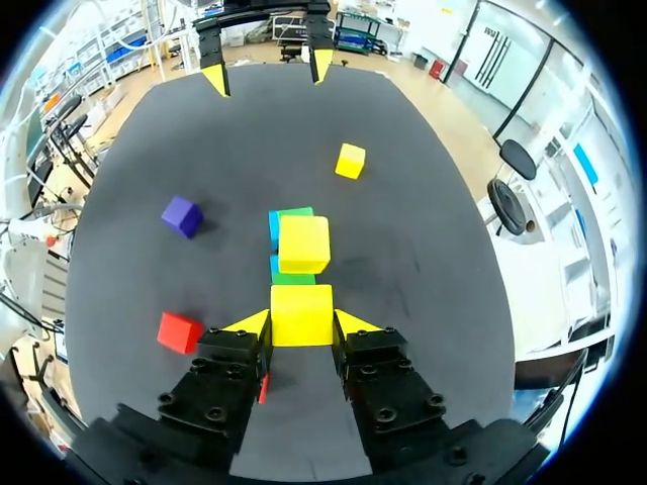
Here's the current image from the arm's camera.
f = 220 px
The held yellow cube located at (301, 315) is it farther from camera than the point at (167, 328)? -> no
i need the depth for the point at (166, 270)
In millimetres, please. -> 191 mm
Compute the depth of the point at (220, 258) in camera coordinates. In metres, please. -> 0.206 m
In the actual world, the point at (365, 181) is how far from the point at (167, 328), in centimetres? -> 28.0 cm
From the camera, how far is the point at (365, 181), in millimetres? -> 270 mm
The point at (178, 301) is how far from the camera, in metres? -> 0.180 m
